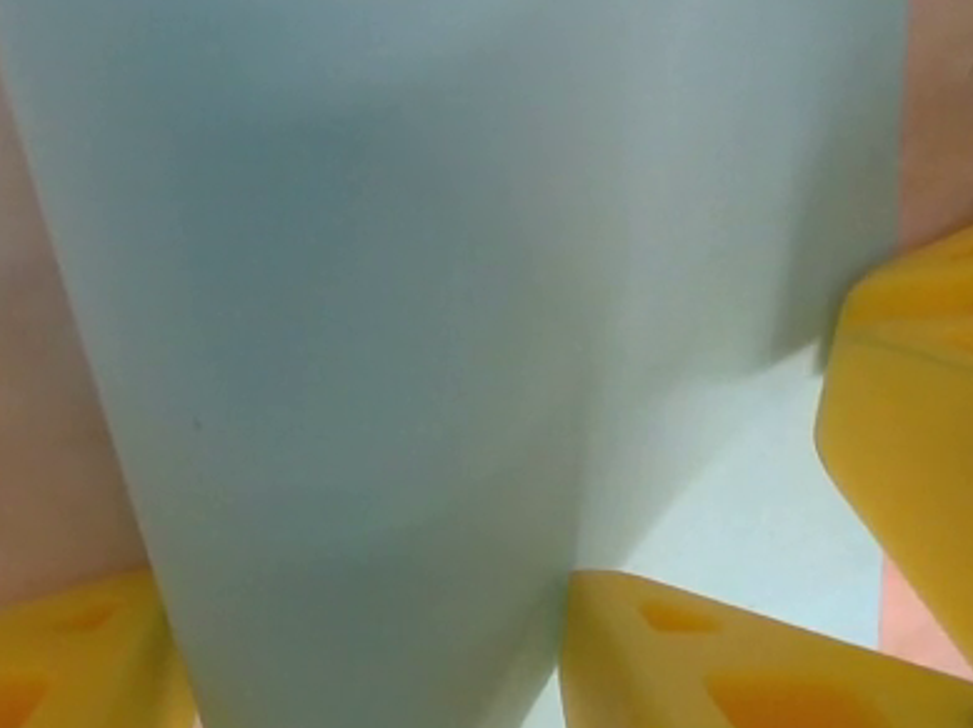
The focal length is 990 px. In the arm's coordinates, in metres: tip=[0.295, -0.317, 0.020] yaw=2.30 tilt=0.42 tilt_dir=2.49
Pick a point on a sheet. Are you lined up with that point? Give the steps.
Sheet: pixel (413, 146)
Spot straight below the gripper: (380, 613)
Offset right in the picture ~ 0.003 m
Offset up in the picture ~ 0.044 m
Picture right, in the arm's axes = (cos(yaw), sin(yaw)) = (cos(2.30), sin(2.30)) = (-0.666, 0.746)
Picture up, in the arm's axes = (-sin(yaw), cos(yaw)) = (-0.746, -0.666)
Move = offset right * picture right + offset up * picture up = 0.003 * (-0.666, 0.746) + 0.044 * (-0.746, -0.666) = (-0.035, -0.027) m
Target = tip + move = (0.295, -0.317) + (-0.035, -0.027) = (0.260, -0.344) m
Distance to move = sqrt((-0.035)**2 + (-0.027)**2) = 0.044 m
Lined up (within 0.02 m)? 0.044 >= 0.02, so no
